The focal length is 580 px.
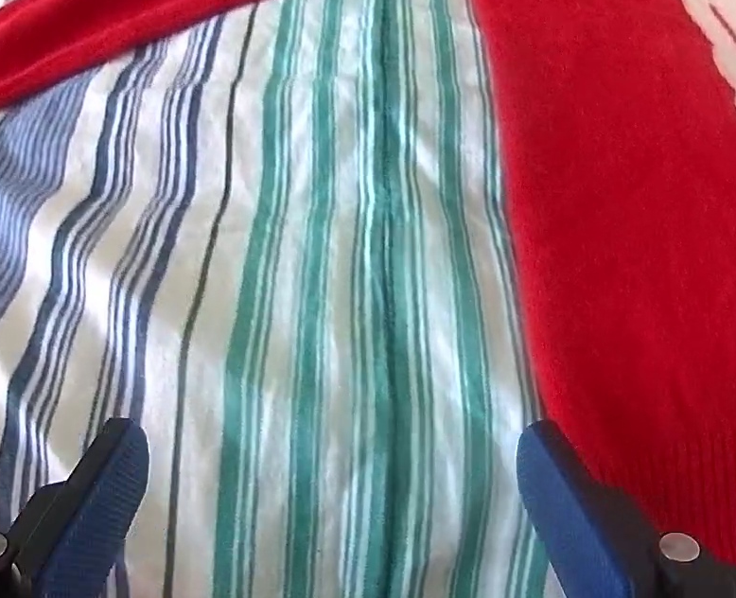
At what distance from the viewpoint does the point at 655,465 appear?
151 mm

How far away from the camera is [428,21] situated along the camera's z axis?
0.762 feet

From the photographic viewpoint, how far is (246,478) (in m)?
0.158

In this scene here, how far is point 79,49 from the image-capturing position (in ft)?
0.787

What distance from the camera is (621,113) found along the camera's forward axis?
0.206 meters

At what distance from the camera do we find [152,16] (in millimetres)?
244

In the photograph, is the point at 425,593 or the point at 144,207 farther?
the point at 144,207

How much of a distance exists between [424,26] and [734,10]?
17.7 cm

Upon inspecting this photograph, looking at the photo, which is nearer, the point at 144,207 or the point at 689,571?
the point at 689,571

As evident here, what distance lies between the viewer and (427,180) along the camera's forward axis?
20.2cm

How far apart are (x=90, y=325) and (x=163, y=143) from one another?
0.083m

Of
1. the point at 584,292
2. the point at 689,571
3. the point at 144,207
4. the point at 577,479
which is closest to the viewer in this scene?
the point at 689,571

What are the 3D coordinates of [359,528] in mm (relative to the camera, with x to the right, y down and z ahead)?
(-2, 63, 153)

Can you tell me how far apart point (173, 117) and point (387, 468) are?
0.159 m

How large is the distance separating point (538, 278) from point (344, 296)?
61mm

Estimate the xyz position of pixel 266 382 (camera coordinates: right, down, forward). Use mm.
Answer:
(-30, 25, 169)

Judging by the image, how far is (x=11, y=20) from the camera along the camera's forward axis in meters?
0.243

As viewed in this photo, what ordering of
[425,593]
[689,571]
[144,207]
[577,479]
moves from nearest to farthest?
[689,571]
[577,479]
[425,593]
[144,207]

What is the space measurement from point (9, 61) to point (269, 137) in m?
0.159

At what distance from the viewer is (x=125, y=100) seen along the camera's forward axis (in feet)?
0.737

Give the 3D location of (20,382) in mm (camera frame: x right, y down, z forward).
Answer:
(-110, 28, 161)

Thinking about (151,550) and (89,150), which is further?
(89,150)

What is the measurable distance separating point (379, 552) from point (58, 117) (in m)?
0.221
